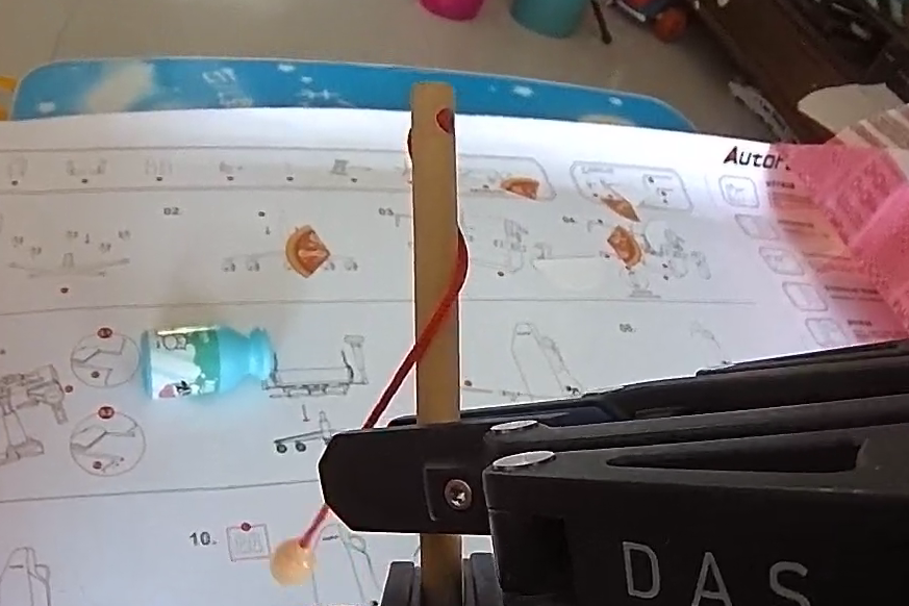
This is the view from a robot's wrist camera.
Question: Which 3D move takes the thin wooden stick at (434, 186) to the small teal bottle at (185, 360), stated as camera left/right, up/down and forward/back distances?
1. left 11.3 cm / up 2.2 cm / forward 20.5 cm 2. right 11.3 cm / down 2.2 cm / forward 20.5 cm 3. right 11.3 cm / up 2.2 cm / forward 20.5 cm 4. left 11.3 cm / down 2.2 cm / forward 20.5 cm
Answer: 4. left 11.3 cm / down 2.2 cm / forward 20.5 cm

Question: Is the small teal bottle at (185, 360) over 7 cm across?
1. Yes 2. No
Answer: 2. No

